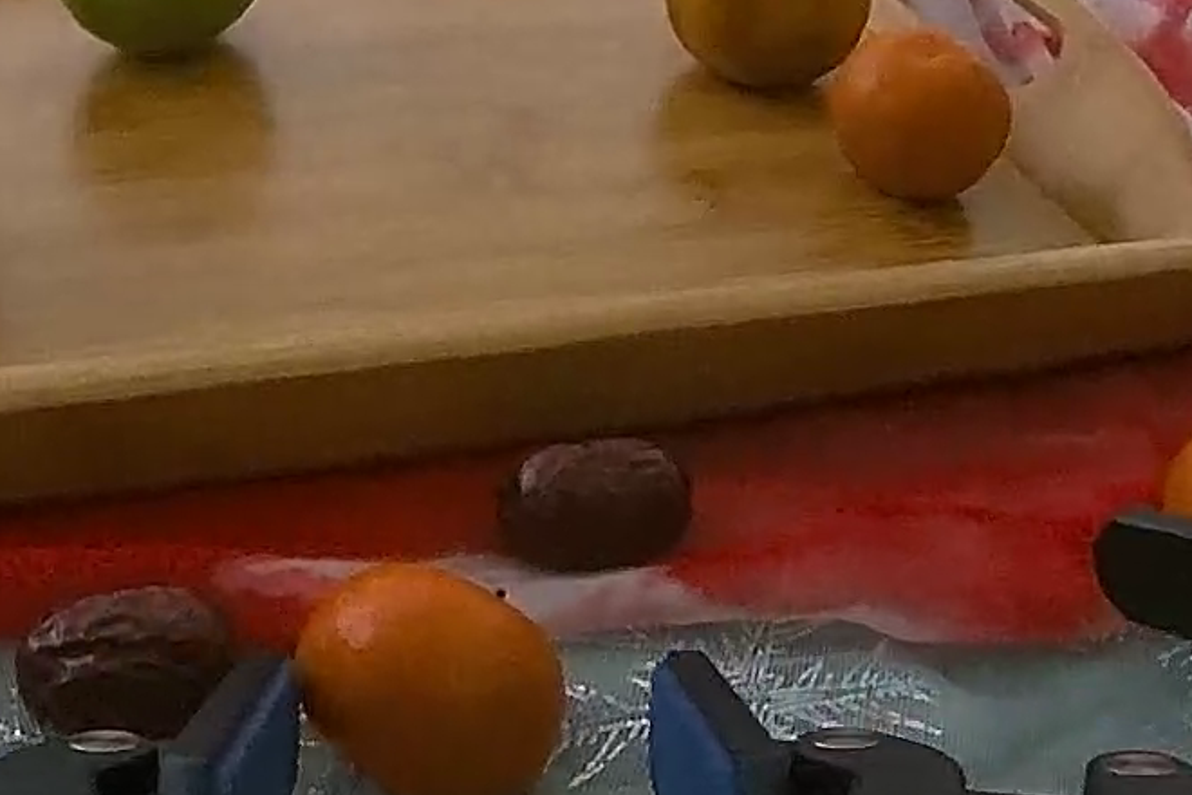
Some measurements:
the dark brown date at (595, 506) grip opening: 0.02 m.
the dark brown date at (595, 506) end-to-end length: 0.03 m.
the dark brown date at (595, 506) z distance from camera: 0.21 m.
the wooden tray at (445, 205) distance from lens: 0.28 m.
